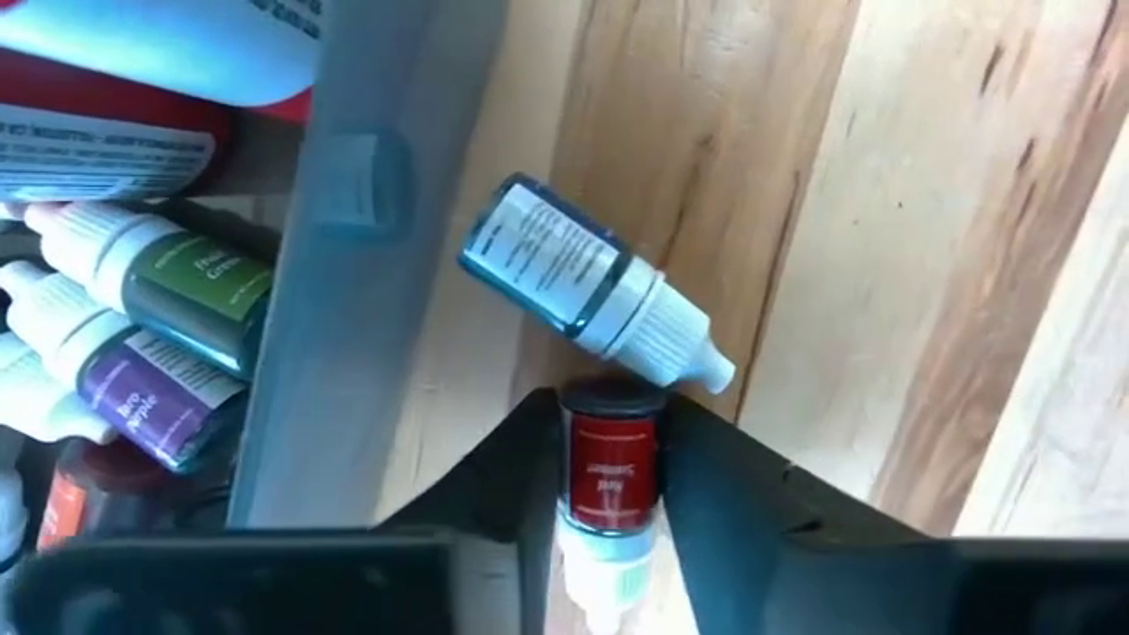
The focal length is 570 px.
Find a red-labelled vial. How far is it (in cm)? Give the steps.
Pixel: (613, 404)
Opposite edges: (613, 376), (613, 533)
Span in pixels = 533 - 376 = 157 px
True span ≈ 2.4 cm
Depth = focal length · true span / span in pixels = 570 · 2.4 / 157 = 8.7 cm
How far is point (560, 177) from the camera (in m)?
0.09
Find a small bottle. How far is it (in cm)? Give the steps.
Pixel: (542, 254)
Opposite edges: (577, 341), (634, 256)
Span in pixels = √((634 - 577)² + (341 - 256)²) = 102 px
True span ≈ 1.4 cm
Depth = focal length · true span / span in pixels = 570 · 1.4 / 102 = 7.8 cm
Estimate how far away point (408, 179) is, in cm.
9.2
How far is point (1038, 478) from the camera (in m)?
0.10
